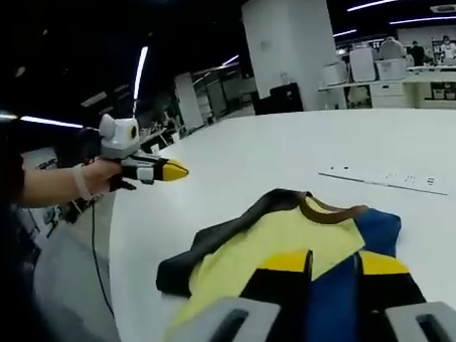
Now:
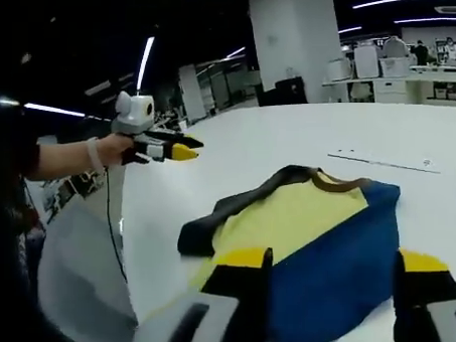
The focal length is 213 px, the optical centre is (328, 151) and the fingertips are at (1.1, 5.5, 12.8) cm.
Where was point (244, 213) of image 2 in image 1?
[223, 249]
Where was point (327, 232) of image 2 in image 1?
[318, 279]
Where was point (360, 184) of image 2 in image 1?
[355, 214]
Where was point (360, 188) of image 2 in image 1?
[354, 219]
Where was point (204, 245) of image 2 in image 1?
[182, 286]
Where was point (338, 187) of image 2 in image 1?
[329, 217]
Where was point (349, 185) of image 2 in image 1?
[342, 215]
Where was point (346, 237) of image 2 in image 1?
[339, 284]
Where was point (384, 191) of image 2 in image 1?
[382, 223]
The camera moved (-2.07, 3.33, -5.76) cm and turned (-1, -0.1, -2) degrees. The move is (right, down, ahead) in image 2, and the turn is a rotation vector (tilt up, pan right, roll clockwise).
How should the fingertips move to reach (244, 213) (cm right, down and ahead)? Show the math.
Same point in image 1: (223, 249)
Lens distortion: too large to triangulate
Depth ~ 33.6 cm
Right of the camera ~ -14.6 cm
Down from the camera ~ 10.8 cm
From the fingertips = (right, down, depth) - fingertips = (-14.6, 10.8, 33.6) - (1.1, 5.5, 12.8) = (-15.7, 5.3, 20.8) cm
Would closing now pinch that exact spot? no
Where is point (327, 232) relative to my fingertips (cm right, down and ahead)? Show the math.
Same point in image 1: (318, 279)
Lens distortion: too large to triangulate
Depth ~ 27.1 cm
Right of the camera ~ -0.2 cm
Down from the camera ~ 10.9 cm
From the fingertips = (right, down, depth) - fingertips = (-0.2, 10.9, 27.1) - (1.1, 5.5, 12.8) = (-1.3, 5.4, 14.3) cm
Would closing now pinch that exact spot? no
